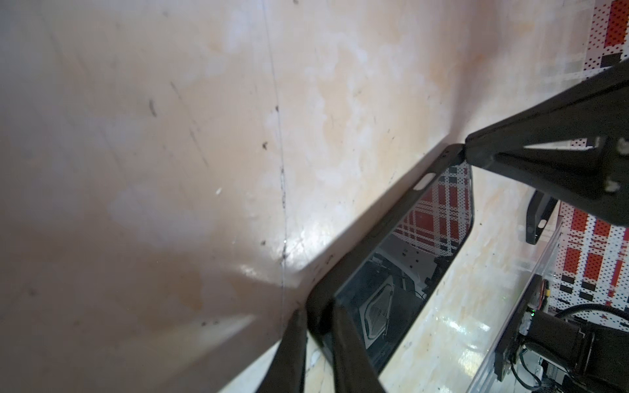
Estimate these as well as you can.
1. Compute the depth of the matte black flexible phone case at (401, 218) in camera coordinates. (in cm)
Estimated at 12.0 cm.
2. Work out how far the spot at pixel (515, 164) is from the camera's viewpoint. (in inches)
5.3 in from the camera.
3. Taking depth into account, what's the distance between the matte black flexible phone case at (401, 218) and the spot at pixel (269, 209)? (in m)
It's about 0.074 m.
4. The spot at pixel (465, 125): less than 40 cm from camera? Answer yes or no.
yes
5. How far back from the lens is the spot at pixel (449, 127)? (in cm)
Its depth is about 14.8 cm.
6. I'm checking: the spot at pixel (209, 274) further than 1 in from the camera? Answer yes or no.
yes
